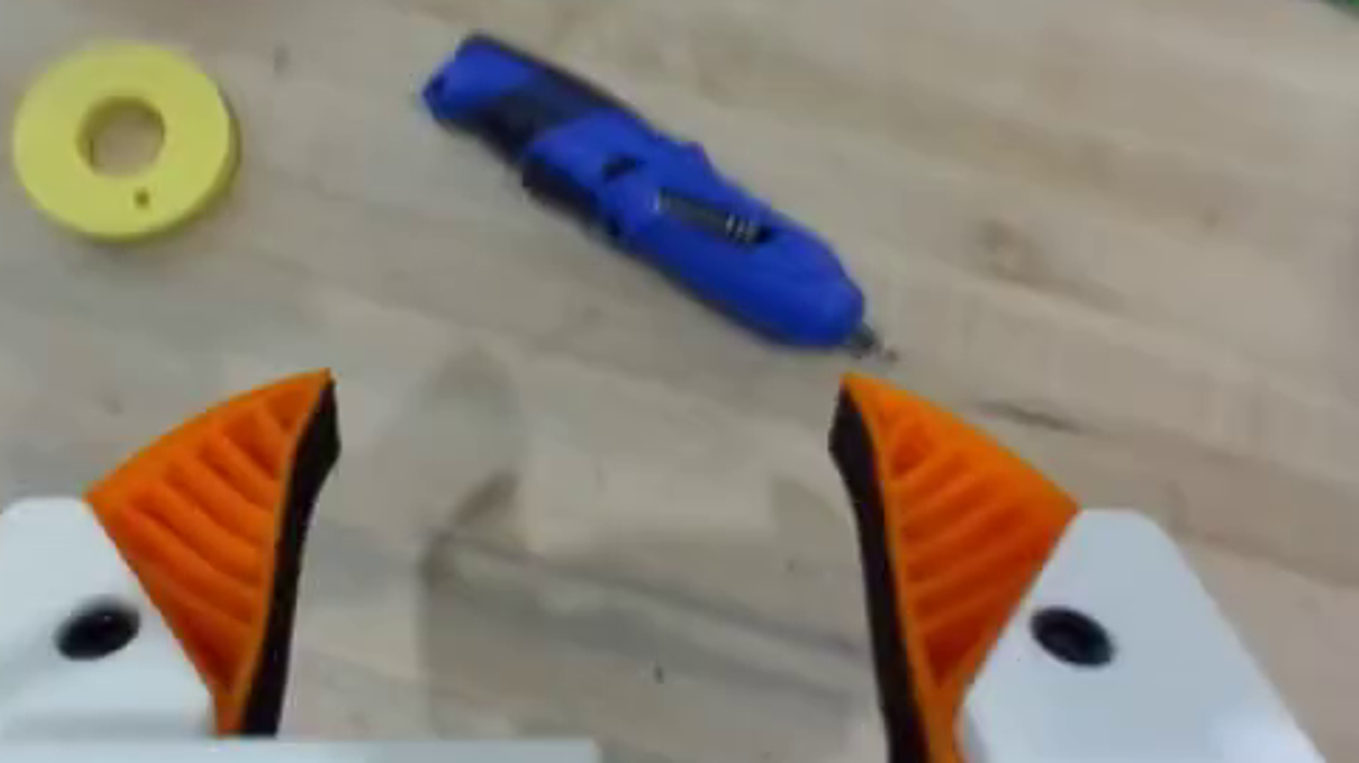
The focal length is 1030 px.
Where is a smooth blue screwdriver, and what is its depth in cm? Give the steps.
Pixel: (648, 193)
Edge pixels: (624, 253), (693, 146)
Size in the image = √((693 - 624)² + (253 - 146)²) = 127 px
True size ≈ 5.3 cm
Depth = focal length · true size / size in the image = 1030 · 5.3 / 127 = 43.0 cm
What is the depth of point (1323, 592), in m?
0.447
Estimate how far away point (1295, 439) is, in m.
0.460
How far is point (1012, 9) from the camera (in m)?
0.497
